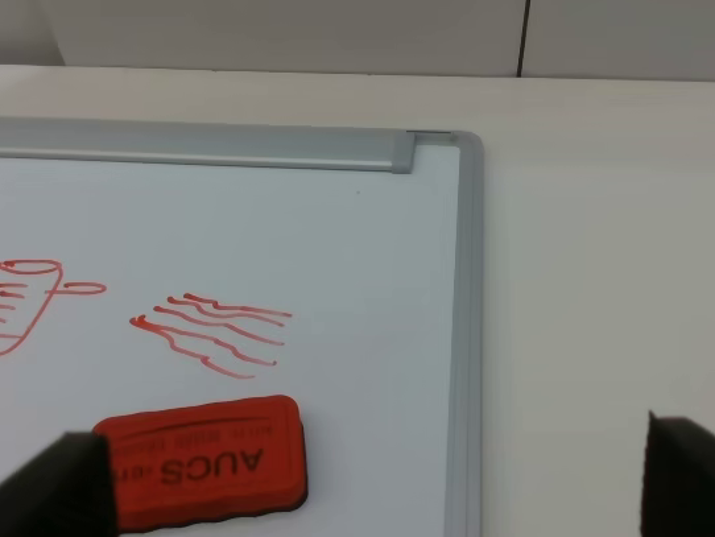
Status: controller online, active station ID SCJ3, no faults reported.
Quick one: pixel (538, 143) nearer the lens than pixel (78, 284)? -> No
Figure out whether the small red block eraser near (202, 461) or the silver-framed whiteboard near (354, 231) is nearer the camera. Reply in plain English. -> Measured from the camera, the closer of the silver-framed whiteboard near (354, 231) and the small red block eraser near (202, 461) is the small red block eraser.
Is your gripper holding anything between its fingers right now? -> No, the gripper isn't holding anything.
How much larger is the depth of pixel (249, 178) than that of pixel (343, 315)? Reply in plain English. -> The difference in camera distance, pixel (249, 178) minus pixel (343, 315), is 3.7 in.
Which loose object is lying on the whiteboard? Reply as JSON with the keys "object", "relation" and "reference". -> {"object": "red eraser", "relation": "on", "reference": "whiteboard"}
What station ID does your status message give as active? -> The active station ID is SCJ3.
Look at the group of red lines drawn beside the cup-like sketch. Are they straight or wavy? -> The red lines are wavy.
